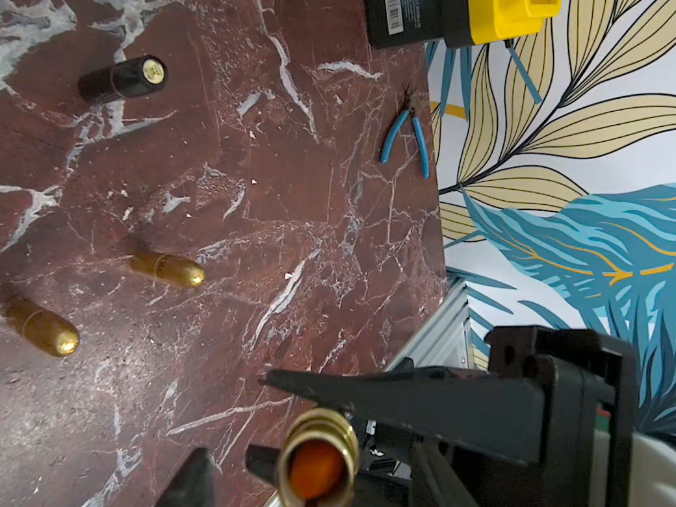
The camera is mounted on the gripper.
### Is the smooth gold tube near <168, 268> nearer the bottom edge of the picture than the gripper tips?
No.

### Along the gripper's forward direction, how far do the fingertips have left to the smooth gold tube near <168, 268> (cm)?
It's 18.3 centimetres.

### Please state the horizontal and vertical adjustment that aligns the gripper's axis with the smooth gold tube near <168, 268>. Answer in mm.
You'd move 96 millimetres left and 72 millimetres down.

